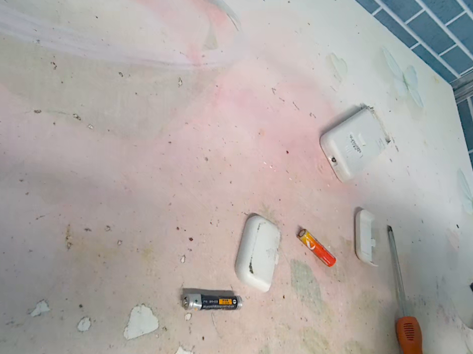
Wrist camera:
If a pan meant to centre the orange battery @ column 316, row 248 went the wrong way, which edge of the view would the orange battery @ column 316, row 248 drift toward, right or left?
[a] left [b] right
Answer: [b]
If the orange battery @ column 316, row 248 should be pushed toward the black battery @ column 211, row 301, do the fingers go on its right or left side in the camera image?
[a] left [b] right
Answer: [b]
